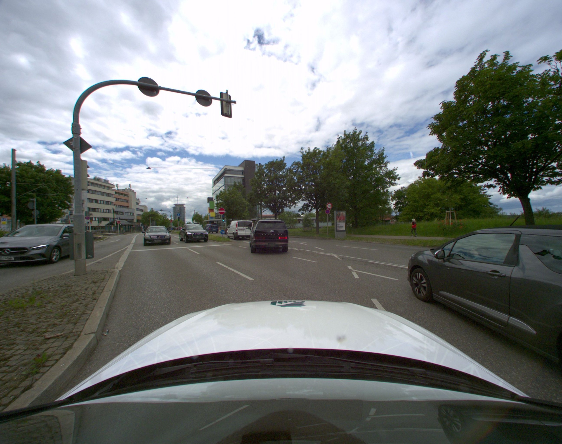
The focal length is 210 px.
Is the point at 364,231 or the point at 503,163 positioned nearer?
the point at 503,163

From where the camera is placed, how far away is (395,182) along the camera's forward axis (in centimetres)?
2619

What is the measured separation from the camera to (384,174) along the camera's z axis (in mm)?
27417

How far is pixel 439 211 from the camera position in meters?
43.7

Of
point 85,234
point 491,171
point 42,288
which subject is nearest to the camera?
point 42,288

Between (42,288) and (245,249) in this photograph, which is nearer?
(42,288)

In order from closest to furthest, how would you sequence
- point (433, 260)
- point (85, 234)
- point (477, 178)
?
point (433, 260)
point (85, 234)
point (477, 178)

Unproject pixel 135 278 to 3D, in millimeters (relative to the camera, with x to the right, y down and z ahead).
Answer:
(-4201, 1613, 5922)

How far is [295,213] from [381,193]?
52.4 m

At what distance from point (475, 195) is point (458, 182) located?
1673 inches

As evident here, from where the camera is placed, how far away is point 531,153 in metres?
8.54

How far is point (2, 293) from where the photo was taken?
4.28 meters

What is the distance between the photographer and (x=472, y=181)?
13.3 m

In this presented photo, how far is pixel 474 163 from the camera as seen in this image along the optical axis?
40.0 ft

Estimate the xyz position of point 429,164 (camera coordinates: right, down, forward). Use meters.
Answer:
(7.93, -3.06, 11.54)

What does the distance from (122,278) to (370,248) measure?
11.6m

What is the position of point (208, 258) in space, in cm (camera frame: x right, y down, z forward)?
(-326, 161, 901)

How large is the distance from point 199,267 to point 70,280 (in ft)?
10.3

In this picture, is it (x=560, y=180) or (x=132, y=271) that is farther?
(x=560, y=180)

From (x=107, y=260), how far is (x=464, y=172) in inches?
752

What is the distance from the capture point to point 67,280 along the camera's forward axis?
5107mm

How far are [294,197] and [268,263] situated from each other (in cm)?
1913

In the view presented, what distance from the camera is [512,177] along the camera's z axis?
1000 centimetres
